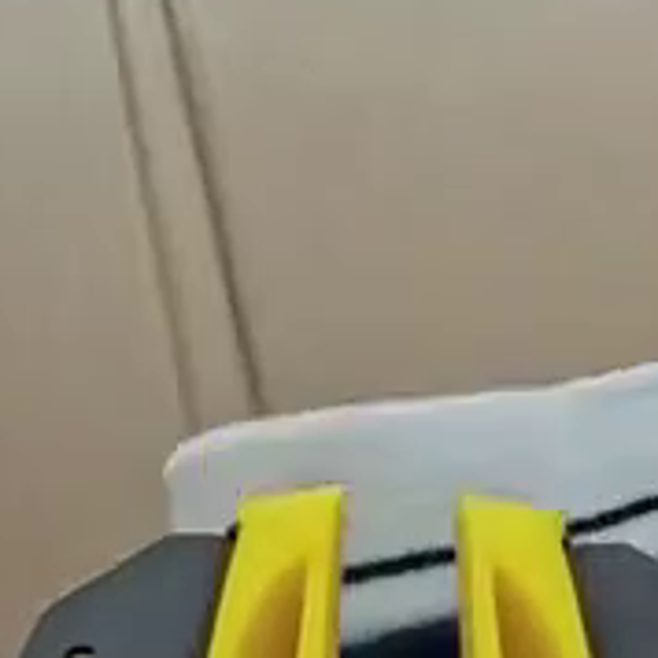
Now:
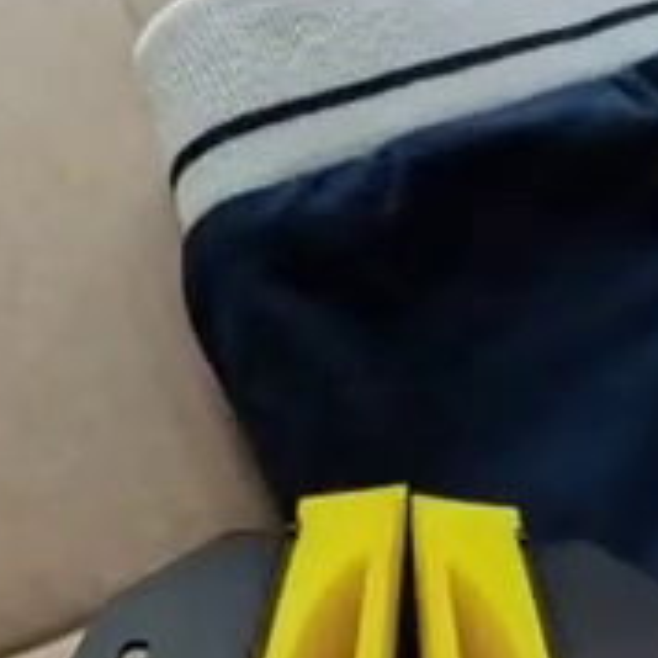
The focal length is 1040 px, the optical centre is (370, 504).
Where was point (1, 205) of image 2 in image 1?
[12, 563]
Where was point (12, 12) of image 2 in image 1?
[57, 329]
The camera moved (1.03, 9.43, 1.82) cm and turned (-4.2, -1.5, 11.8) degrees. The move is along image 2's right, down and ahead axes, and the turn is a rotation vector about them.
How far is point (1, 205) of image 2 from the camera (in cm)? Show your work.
Same point in image 1: (12, 563)
Lens distortion: too large to triangulate
Depth by eye ≈ 26.0 cm
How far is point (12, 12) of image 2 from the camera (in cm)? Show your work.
Same point in image 1: (57, 329)
Lens distortion: too large to triangulate
Depth by eye ≈ 28.8 cm
